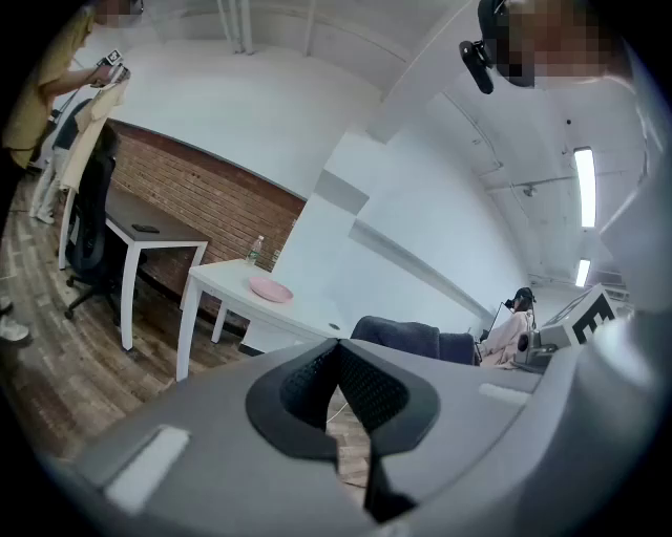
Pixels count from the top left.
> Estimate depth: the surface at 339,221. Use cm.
Maybe 127.2 cm.
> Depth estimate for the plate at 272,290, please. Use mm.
Close to 844 mm.
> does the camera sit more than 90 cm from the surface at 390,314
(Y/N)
Y
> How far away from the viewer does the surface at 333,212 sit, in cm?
The depth is 125.2 cm.
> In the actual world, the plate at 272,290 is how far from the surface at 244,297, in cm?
Best guess: 25.0 cm.
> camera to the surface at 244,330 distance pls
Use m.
The depth is 1.327 m.
